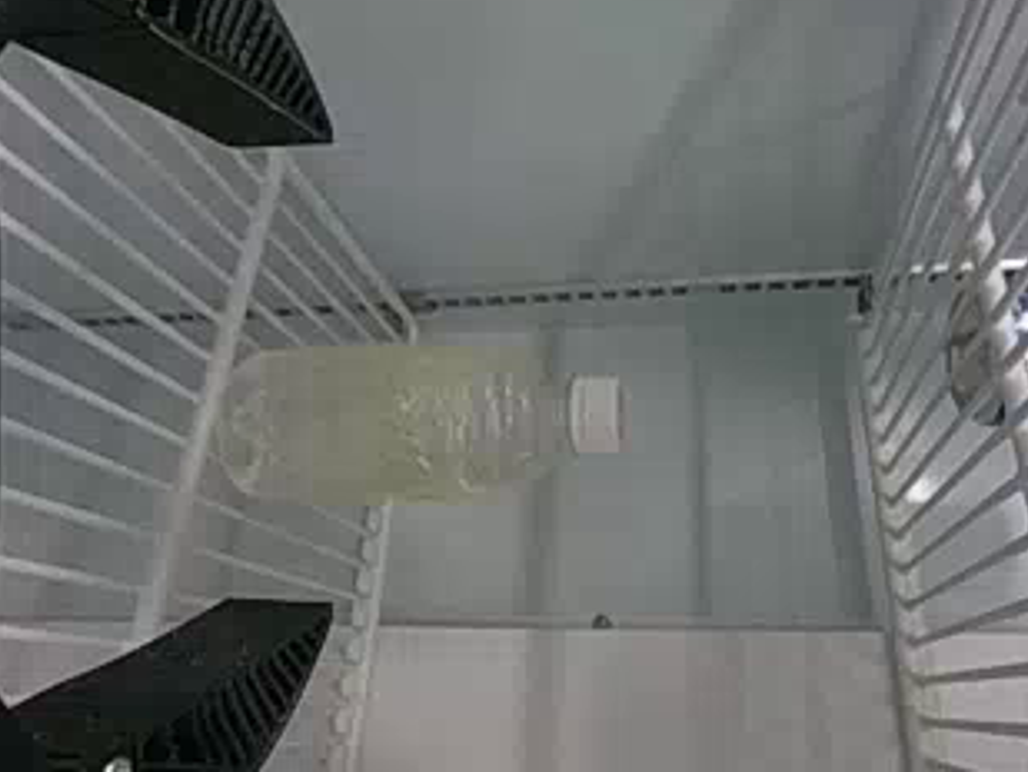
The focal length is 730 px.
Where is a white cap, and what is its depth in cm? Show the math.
Pixel: (593, 417)
Opposite edges: (595, 377), (595, 450)
Span in pixels = 450 - 377 = 73 px
Real span ≈ 2.7 cm
Depth = focal length × real span / span in pixels = 730 × 2.7 / 73 = 27.0 cm
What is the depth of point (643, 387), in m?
0.450
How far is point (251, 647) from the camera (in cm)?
14.1
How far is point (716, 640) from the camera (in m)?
0.368
